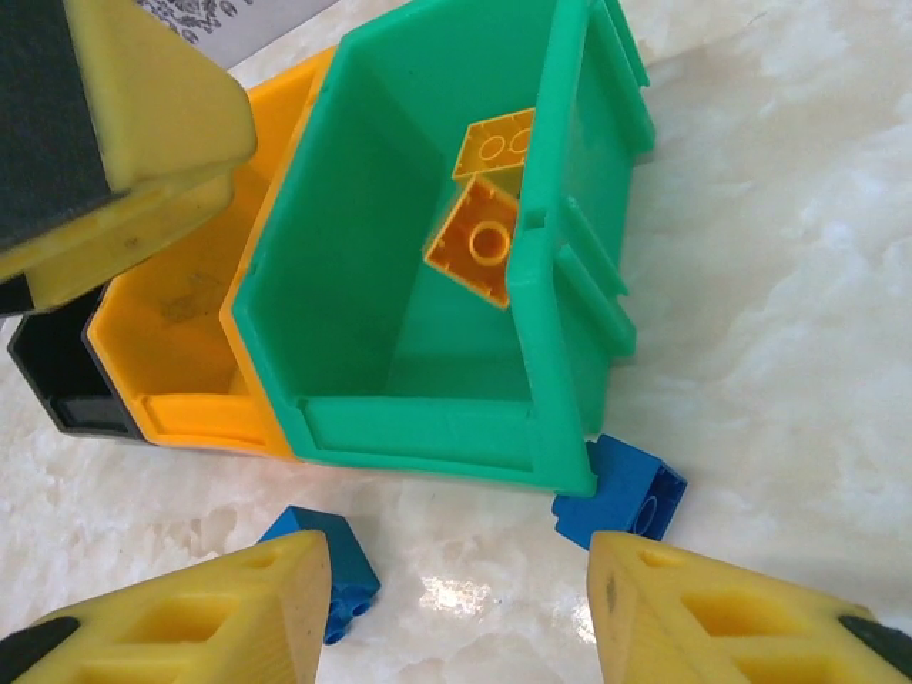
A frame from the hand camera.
Question: How far apart are the jaw tips and the green bin at (x=391, y=369)?
Answer: Looks like 16.2 cm.

Question: Along the viewing direction, how far away is the blue brick at (x=637, y=495)?
Answer: Close to 15.2 cm.

Question: Sideways move to line up with the orange bin at (x=181, y=374), please.
Answer: Maybe 14.6 cm left.

Question: Which side would I find the blue brick at (x=637, y=495) on relative to my fingers, left or right?
Answer: For the blue brick at (x=637, y=495), it's right.

Question: Estimate how far from the lens the orange bin at (x=181, y=374) is.
Answer: Depth: 29.7 cm.

